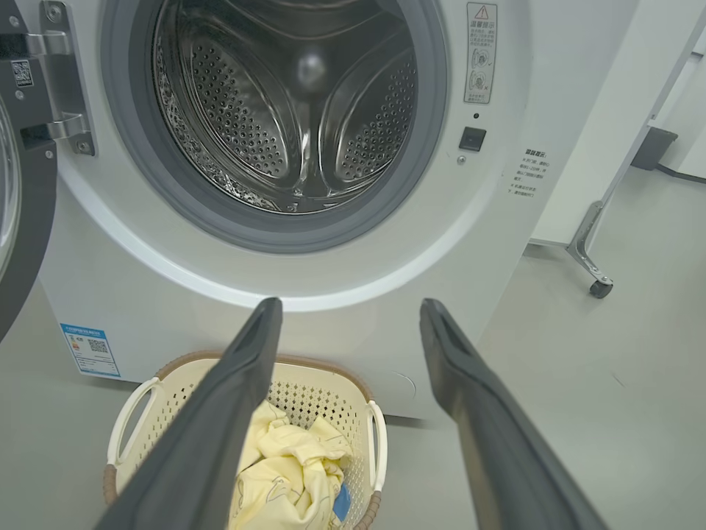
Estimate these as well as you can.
What's the depth to the point at column 581, row 441 (millimetres)? Answer in a sentence.
Its depth is about 637 mm.
how far between the point at column 160, row 351 and the point at column 81, row 364
Answer in millimetres. Tell me briefly.
Around 141 mm, point to point.
How far is the point at column 355, row 495 from where the picture was taken (millimetres)? Tell me briefly.
443 mm from the camera.
How much farther into the scene does the point at column 160, row 351 lie than the point at column 319, row 224 (millimetres)? Tell me briefly.
Close to 94 mm.
